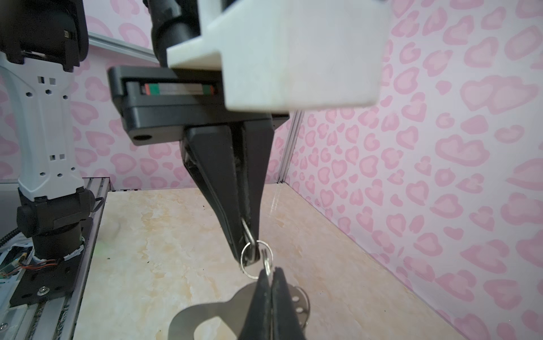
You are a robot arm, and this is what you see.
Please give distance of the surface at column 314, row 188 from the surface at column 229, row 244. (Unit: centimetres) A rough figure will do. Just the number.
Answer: 78
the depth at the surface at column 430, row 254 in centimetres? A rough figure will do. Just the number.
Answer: 52
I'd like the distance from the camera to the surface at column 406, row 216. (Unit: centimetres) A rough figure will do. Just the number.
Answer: 57
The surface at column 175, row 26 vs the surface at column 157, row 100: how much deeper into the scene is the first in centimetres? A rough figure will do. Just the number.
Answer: 2
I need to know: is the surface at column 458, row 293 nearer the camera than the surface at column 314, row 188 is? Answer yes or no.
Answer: Yes
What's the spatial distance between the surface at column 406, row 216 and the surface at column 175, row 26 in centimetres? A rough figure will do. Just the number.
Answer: 68
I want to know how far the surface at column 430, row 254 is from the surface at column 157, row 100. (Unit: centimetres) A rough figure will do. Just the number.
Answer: 70
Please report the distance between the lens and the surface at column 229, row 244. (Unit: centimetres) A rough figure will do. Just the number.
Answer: 12
